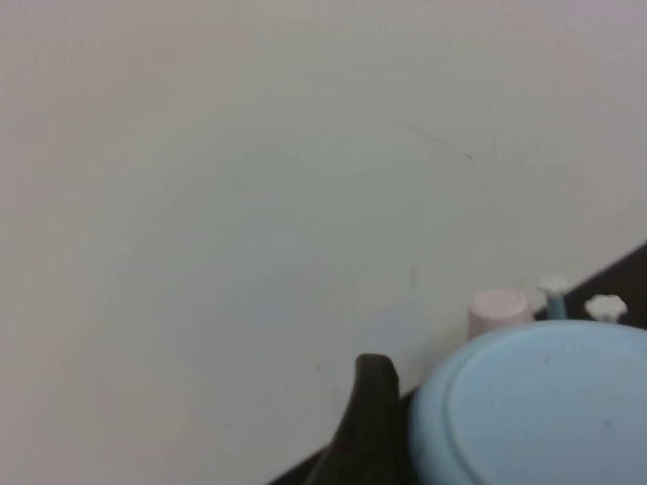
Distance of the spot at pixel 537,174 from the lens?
75.8 cm
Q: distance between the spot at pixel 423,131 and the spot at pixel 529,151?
15.5 cm
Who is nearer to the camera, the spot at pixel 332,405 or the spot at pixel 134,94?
the spot at pixel 134,94
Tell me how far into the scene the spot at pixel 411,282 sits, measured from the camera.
73.3 cm
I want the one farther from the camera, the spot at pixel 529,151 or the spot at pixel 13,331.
the spot at pixel 529,151
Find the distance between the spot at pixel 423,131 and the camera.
67.3 cm
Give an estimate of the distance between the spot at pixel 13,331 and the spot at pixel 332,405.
35.9 cm
